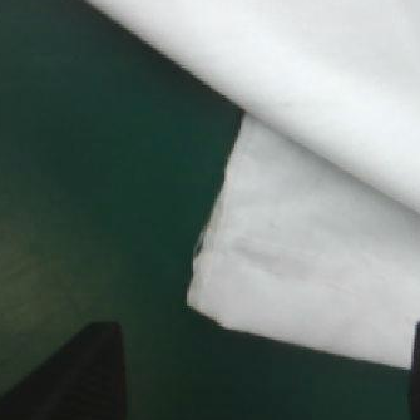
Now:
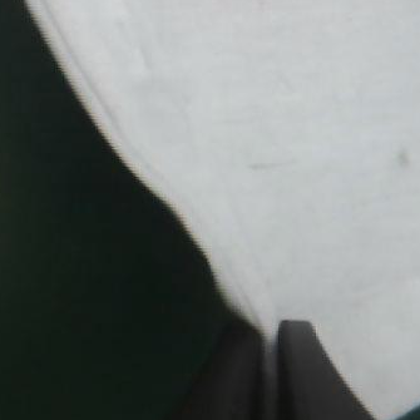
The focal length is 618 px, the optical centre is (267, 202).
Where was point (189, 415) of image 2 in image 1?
on the gripper
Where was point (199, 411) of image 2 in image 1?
on the gripper
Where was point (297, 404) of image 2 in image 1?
on the gripper
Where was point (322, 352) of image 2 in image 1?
on the gripper
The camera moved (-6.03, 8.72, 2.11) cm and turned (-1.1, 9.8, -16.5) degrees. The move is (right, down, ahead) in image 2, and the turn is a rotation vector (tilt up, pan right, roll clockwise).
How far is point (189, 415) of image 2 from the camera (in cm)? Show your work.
Same point in image 1: it moves with the camera, so can't triangulate
Depth: about 8.3 cm
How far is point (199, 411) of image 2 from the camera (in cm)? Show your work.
Same point in image 1: it moves with the camera, so can't triangulate
Depth: about 8.4 cm
